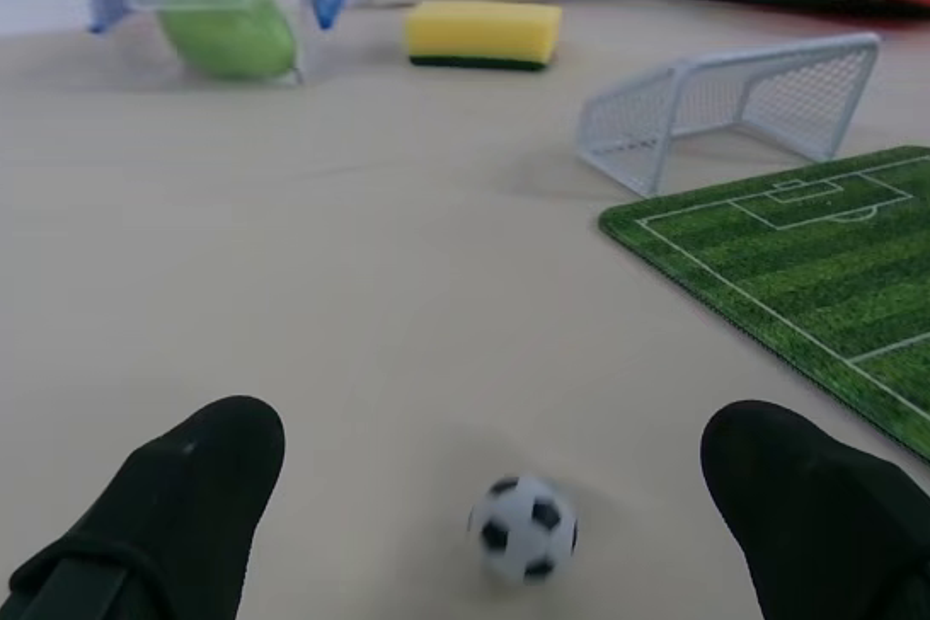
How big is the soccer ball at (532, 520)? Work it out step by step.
Physical size ≈ 2.3 cm
Endpoints: (483, 561), (565, 493)
Apparent size = √((565 − 483)² + (561 − 493)²) = 107 px
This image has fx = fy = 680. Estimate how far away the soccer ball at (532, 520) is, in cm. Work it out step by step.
Distance = focal length × physical size / apparent size = 680 × 2.3 / 107 = 14.6 cm
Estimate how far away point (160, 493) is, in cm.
6.9
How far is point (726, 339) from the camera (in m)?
0.221
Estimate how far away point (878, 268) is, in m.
0.253
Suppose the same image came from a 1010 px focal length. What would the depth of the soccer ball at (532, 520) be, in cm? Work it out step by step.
Distance = focal length × physical size / apparent size = 1010 × 2.3 / 107 = 21.7 cm
